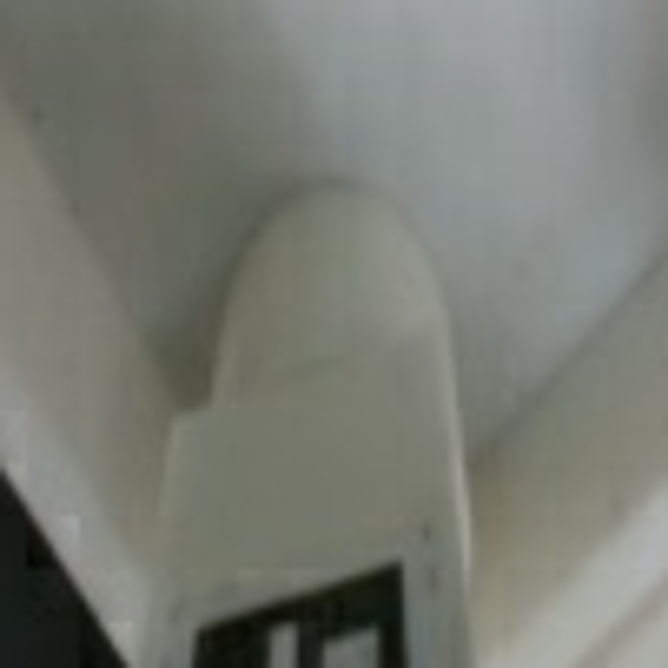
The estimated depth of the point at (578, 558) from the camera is 4.9 in.
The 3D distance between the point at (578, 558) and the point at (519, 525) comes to 0.5 in.
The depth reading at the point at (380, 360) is 4.5 in.
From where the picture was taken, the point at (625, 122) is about 5.4 in away.
